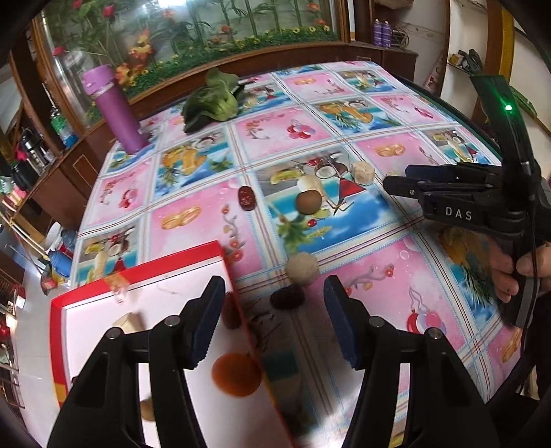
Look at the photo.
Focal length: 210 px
**Question:** I'd like the distance from the camera to the spot at [189, 362]. Report lengths in cm. Reply in plain English.
**Answer:** It's 6.2 cm away.

**Question:** Which is closer to the camera if you compare the spot at [360, 222] and the spot at [264, 77]? Reply in plain English.
**Answer:** That would be the spot at [360, 222].

**Question:** From where this photo was taken, how far away is the spot at [319, 160] in cm? Reply in plain English.
**Answer:** Approximately 24.8 cm.

